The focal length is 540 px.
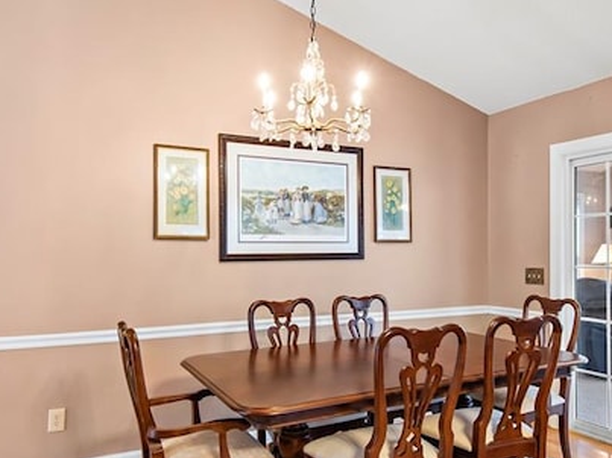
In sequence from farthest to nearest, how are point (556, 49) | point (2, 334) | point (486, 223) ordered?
point (486, 223) → point (556, 49) → point (2, 334)

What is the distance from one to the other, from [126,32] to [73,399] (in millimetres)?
2178

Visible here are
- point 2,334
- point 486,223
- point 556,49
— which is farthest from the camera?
point 486,223

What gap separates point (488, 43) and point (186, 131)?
2.08 meters

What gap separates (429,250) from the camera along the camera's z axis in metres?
4.24

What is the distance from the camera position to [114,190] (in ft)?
10.5

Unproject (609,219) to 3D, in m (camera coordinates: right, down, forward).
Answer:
(2.09, -0.07, 3.63)

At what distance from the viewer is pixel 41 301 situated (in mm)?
3008

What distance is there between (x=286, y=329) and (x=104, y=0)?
225 cm

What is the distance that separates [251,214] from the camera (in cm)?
356

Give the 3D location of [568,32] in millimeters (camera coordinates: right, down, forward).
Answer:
(1605, -1198, 3262)

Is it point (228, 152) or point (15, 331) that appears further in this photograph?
point (228, 152)

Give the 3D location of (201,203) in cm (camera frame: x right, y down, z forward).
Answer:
(-66, -16, 341)

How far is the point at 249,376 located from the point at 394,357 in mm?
847

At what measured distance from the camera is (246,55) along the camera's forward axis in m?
3.62

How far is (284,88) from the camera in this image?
12.1ft

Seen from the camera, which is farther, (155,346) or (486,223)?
(486,223)

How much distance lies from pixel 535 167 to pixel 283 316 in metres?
2.32

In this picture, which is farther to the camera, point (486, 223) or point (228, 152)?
point (486, 223)

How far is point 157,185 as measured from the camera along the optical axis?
3.30 metres

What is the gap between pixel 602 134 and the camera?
3582 millimetres

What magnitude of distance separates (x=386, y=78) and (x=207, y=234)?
185 centimetres

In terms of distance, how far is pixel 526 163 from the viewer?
417 cm
